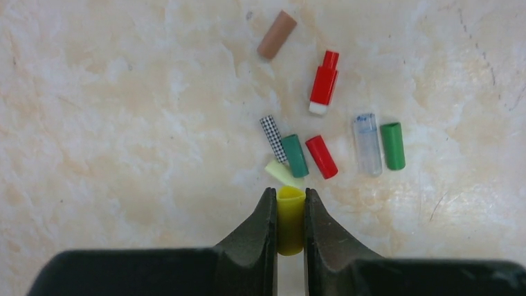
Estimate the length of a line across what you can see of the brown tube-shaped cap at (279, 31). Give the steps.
Actual size: about 3.1 cm
Opposite edges: (262, 56), (290, 16)
Size in pixels = sqrt((290 - 262)^2 + (56 - 16)^2) = 49 px
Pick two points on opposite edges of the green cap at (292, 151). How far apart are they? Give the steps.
Actual size: about 3.1 cm
Opposite edges: (288, 136), (301, 176)
Size in pixels = sqrt((301 - 288)^2 + (176 - 136)^2) = 42 px
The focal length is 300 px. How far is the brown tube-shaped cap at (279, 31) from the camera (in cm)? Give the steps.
Depth = focal length * actual size / size in pixels = 300 * 3.1 / 49 = 19.0 cm
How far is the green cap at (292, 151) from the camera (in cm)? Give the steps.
Depth = focal length * actual size / size in pixels = 300 * 3.1 / 42 = 22.1 cm
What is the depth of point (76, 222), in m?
0.309
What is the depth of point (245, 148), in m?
0.233
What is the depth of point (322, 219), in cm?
10.2
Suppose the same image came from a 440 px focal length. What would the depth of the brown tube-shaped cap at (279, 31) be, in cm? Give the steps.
Depth = focal length * actual size / size in pixels = 440 * 3.1 / 49 = 27.8 cm
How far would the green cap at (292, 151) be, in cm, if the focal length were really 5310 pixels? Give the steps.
Depth = focal length * actual size / size in pixels = 5310 * 3.1 / 42 = 391.9 cm
